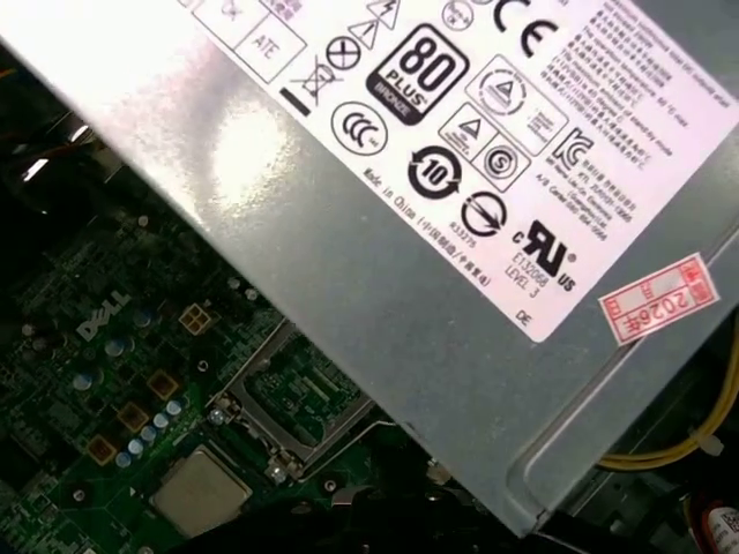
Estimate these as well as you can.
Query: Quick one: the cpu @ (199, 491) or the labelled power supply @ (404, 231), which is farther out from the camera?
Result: the cpu
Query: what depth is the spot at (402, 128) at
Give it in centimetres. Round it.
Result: roughly 6 cm
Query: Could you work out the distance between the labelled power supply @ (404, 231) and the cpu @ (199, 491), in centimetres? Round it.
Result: roughly 18 cm
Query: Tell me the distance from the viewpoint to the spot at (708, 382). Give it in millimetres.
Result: roughly 206 mm
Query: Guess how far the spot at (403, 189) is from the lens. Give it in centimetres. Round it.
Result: roughly 6 cm
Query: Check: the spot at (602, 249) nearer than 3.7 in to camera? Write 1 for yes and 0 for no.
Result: 1
